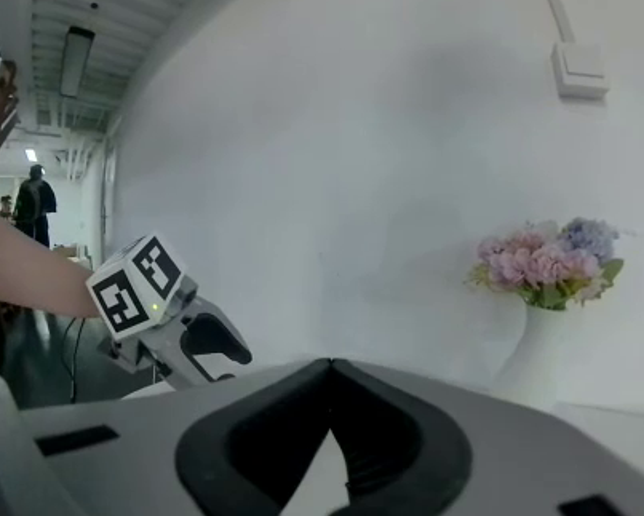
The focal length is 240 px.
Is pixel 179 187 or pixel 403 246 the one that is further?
pixel 179 187

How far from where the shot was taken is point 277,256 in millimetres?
662

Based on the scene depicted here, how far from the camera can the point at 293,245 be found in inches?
24.53

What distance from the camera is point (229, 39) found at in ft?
2.556

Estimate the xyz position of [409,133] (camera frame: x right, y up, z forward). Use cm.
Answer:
(17.0, 24.4, 41.9)

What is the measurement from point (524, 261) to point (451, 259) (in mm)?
165

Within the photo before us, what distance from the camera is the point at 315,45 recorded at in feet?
1.740

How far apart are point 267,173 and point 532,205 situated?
0.634 metres

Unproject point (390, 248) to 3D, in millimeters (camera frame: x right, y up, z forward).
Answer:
(136, 19, 467)

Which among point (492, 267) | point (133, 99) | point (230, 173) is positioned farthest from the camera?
point (133, 99)

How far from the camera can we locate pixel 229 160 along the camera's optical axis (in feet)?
2.537

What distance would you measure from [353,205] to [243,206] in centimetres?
39.5

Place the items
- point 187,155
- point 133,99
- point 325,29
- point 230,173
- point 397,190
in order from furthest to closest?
point 133,99 > point 187,155 > point 230,173 > point 325,29 > point 397,190

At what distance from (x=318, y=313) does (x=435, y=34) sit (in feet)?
2.264

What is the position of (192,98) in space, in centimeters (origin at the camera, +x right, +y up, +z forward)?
(-63.6, 75.8, 95.9)

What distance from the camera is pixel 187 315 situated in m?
0.273

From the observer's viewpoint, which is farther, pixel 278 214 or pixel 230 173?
pixel 230 173

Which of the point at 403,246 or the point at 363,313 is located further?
the point at 363,313

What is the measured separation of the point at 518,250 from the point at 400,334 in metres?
0.290

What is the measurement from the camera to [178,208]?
3.451 ft

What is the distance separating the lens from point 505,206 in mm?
335

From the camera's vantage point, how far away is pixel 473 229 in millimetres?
371

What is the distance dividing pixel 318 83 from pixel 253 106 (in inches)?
10.55
